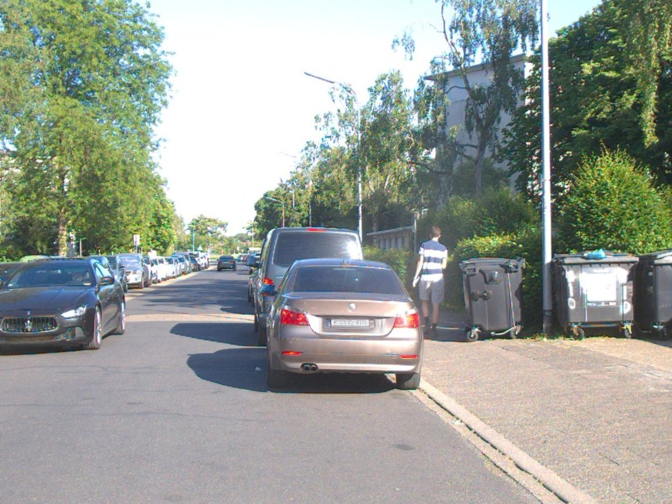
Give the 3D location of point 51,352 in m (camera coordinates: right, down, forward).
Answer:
(-4.56, 1.54, 15.12)

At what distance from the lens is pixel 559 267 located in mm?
15735

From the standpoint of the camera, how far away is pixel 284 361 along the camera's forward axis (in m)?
10.4

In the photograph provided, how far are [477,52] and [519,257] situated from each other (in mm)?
26706

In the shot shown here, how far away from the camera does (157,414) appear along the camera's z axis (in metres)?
9.11

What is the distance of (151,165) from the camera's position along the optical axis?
73.2 meters

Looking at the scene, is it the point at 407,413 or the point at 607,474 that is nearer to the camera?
the point at 607,474

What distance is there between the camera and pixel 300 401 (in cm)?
994

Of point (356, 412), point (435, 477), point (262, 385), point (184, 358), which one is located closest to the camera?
point (435, 477)

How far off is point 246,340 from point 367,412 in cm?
782

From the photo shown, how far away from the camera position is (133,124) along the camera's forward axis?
7231 cm

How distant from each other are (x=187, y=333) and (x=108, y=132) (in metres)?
53.6

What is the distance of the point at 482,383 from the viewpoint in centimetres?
1133

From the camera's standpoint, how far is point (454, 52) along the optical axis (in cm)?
4066

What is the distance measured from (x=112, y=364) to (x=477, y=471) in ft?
24.4

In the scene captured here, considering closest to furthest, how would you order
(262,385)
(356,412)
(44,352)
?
(356,412) → (262,385) → (44,352)

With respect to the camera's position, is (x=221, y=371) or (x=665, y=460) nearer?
(x=665, y=460)

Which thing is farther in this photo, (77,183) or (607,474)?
(77,183)

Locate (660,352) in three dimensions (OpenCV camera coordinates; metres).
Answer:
(4.45, 1.32, 13.28)

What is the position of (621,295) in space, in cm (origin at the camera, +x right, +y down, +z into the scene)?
(454, 66, 1542)

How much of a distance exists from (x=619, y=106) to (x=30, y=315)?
133 ft

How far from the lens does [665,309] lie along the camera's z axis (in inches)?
594

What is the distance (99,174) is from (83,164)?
1519 mm
